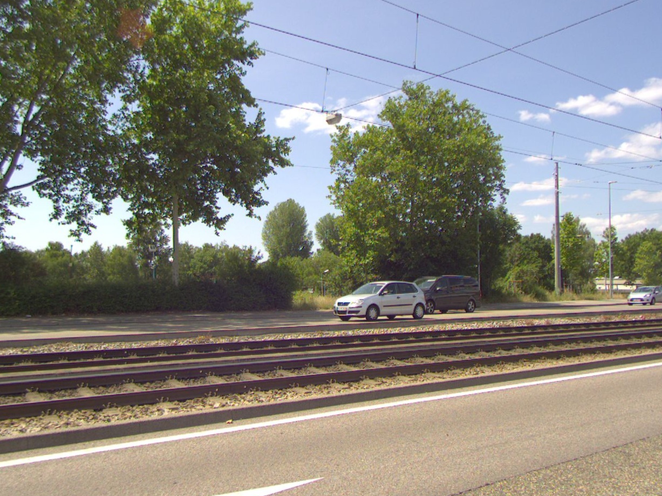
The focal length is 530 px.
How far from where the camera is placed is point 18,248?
892 inches

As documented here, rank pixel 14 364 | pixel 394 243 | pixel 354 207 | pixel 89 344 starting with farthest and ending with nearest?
pixel 394 243 > pixel 354 207 > pixel 89 344 > pixel 14 364

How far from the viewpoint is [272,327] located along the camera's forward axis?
1429 centimetres

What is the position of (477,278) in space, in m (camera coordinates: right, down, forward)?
(10.83, 2.23, 41.62)

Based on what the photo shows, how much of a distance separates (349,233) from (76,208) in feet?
53.1

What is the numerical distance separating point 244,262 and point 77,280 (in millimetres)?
9184

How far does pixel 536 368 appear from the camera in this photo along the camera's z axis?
8.83 meters

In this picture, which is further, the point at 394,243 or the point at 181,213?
the point at 394,243

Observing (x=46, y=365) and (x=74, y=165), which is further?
(x=74, y=165)

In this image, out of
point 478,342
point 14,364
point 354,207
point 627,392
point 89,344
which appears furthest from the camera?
point 354,207

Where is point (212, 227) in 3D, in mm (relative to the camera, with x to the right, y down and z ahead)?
(-6998, -1186, 30706)

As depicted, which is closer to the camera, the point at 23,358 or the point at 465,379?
the point at 465,379

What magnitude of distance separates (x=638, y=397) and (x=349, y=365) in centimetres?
433

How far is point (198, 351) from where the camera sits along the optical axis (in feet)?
32.7

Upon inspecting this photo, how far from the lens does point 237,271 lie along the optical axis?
95.7 ft

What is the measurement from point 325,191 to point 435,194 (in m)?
9.35

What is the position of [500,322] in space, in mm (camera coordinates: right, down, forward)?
(5492, 2375, 18171)

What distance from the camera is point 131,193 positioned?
2973cm

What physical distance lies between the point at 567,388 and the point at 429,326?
8.41m

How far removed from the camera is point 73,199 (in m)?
24.9

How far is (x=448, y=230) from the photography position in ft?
126

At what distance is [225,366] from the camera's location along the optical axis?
8.63 meters

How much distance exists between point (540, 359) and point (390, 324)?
22.7 feet
